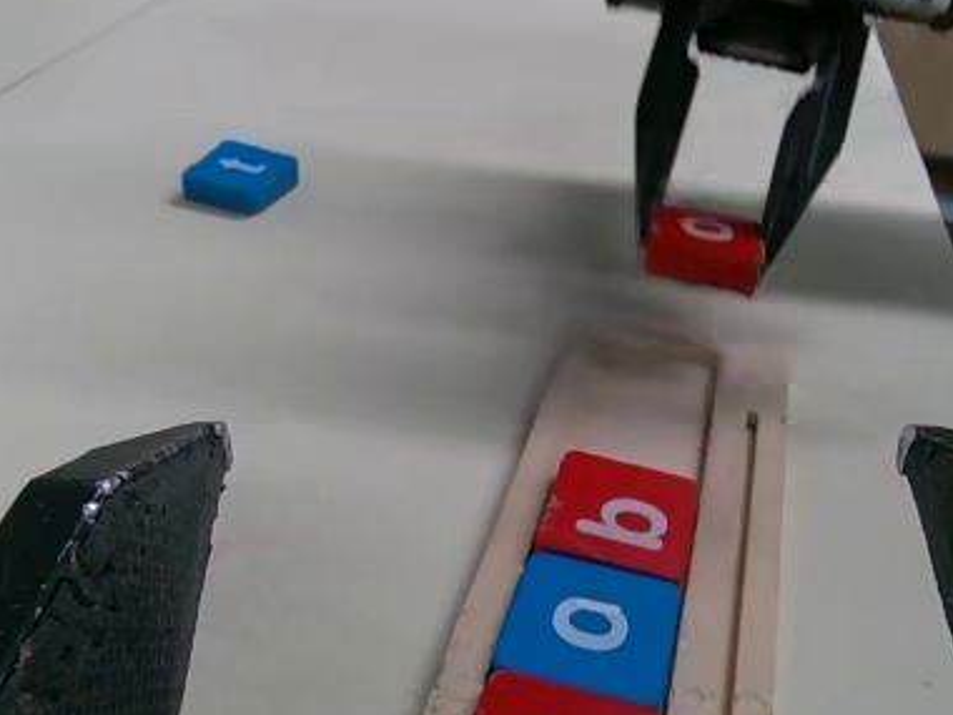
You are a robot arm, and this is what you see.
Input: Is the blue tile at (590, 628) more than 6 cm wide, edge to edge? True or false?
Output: false
